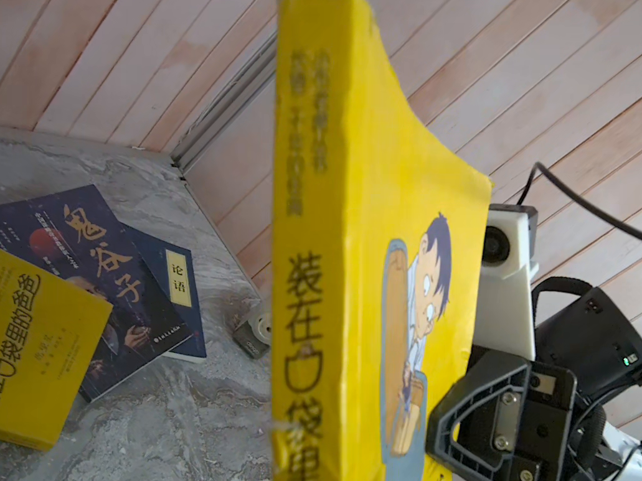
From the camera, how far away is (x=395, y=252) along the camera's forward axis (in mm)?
89

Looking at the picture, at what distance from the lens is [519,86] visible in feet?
2.247

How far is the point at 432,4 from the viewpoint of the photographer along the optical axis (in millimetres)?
723

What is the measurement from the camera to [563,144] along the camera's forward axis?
0.665 metres

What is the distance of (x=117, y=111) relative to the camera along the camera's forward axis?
2.285ft

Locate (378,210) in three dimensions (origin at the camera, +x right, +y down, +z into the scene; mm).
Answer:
(11, -5, 77)

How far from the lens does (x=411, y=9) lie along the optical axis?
28.96 inches

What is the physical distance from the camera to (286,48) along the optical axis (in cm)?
6.9

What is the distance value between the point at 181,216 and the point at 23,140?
8.74 inches

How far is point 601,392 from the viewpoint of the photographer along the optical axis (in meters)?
0.249

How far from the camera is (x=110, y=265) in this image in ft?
1.690

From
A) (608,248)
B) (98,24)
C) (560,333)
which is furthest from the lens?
(608,248)

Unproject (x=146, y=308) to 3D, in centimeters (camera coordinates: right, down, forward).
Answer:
(-20.2, 7.8, 51.6)

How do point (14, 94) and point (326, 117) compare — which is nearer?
point (326, 117)

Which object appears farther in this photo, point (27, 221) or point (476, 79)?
point (476, 79)

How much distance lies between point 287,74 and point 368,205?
0.89 inches

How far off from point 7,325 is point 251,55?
56.3 centimetres

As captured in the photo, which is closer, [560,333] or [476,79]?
[560,333]

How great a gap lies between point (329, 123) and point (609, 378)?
0.278 m

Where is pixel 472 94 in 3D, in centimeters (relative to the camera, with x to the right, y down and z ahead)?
(25.9, -22.8, 71.0)

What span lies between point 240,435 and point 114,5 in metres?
0.518

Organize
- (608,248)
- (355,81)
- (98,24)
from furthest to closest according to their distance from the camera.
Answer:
(608,248) > (98,24) > (355,81)

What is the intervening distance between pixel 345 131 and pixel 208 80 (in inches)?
30.18
